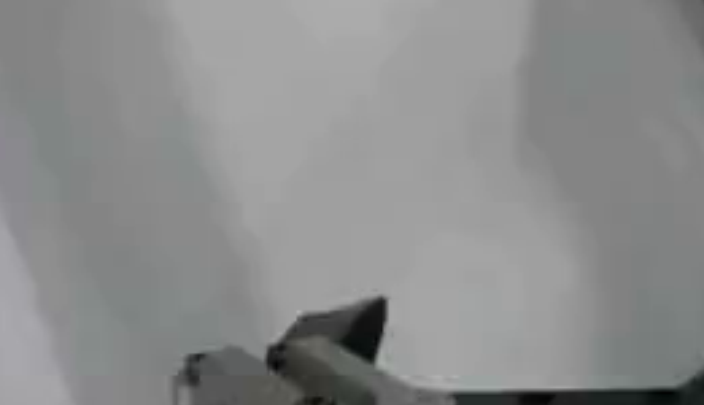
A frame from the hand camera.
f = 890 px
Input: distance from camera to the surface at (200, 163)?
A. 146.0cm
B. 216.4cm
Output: A.
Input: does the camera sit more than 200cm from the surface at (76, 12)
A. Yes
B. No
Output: B.
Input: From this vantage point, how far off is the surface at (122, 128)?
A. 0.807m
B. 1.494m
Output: B.
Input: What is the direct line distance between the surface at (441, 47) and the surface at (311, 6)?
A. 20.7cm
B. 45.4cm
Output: A.
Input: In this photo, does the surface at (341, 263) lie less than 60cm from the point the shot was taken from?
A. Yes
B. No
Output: B.
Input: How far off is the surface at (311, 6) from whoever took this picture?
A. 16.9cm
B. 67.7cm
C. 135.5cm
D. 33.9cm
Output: C.
